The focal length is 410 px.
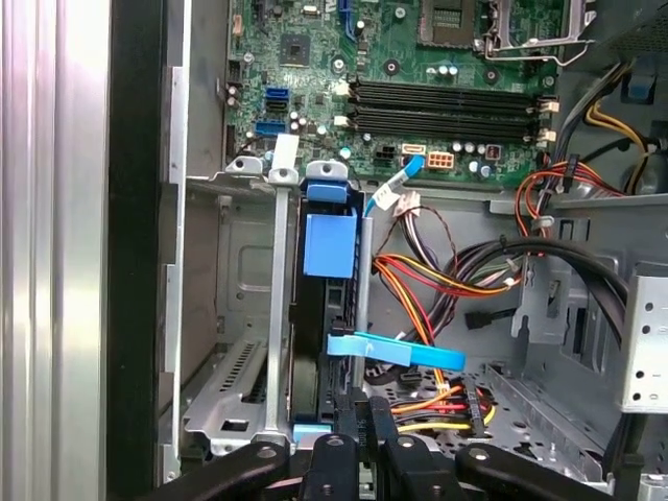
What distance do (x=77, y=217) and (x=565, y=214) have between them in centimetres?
36.8

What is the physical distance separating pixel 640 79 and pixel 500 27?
0.122 metres

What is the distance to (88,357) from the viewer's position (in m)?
0.337

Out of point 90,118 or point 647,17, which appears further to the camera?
point 90,118

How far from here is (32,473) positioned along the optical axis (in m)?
0.343

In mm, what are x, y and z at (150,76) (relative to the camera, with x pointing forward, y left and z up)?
(149, 67, 66)

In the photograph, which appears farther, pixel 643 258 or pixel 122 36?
pixel 643 258

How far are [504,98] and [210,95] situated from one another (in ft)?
0.683

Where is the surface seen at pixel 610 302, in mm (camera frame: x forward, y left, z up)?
(219, -148, -25)

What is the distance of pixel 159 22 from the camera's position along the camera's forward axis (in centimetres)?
14.8

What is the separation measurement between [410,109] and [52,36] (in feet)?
0.911

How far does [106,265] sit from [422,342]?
18.6 centimetres

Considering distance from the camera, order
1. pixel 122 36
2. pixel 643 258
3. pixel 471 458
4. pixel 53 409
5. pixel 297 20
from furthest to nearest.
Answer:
pixel 53 409
pixel 297 20
pixel 643 258
pixel 122 36
pixel 471 458

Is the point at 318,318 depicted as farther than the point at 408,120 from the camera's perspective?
No

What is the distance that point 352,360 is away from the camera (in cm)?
18.6

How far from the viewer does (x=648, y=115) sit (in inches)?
12.55

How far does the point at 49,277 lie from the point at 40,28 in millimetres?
191

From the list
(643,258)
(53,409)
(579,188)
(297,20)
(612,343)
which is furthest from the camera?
(53,409)

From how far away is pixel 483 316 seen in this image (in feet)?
1.093

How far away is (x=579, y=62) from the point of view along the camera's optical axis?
0.984 ft

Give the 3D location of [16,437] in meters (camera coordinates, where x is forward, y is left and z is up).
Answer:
(0.340, 0.265, -0.151)

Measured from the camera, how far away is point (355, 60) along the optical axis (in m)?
0.301

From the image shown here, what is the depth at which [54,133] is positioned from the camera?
12.58 inches
